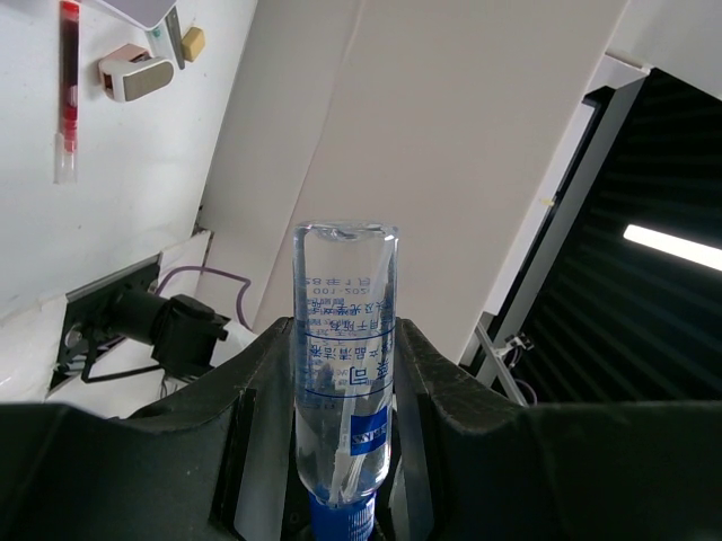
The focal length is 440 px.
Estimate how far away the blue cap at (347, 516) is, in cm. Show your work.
True size ≈ 2.0 cm
Edges: (311, 516), (373, 516)
Size in the image = 373 - 311 = 62 px
Depth = focal length * true size / size in the image = 440 * 2.0 / 62 = 14.2 cm
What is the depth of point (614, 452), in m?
0.03
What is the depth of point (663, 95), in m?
3.23
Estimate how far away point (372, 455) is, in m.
0.13
